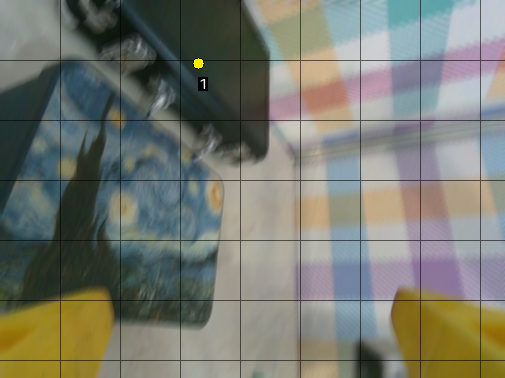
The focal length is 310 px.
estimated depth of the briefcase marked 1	29.9 cm
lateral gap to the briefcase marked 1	left 4.8 cm
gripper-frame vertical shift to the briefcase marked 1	up 5.2 cm
